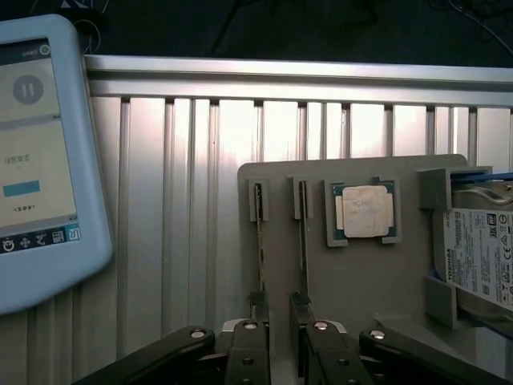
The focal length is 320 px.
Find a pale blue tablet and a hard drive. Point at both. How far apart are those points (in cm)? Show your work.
Pale blue tablet: pixel (40, 160), depth: about 24.9 cm
Hard drive: pixel (481, 257), depth: about 21.6 cm
Gap across the image: about 33.5 cm
Depth gap = 24.9 - 21.6 = 3.3 cm
Total distance = sqrt(gap across the image^2 + depth gap^2) = sqrt(33.5^2 + 3.3^2) = 33.7 cm
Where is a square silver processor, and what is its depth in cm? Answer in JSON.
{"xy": [365, 212], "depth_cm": 26.5}
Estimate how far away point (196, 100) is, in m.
0.285
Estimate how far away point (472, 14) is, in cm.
115.4
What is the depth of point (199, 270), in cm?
28.2
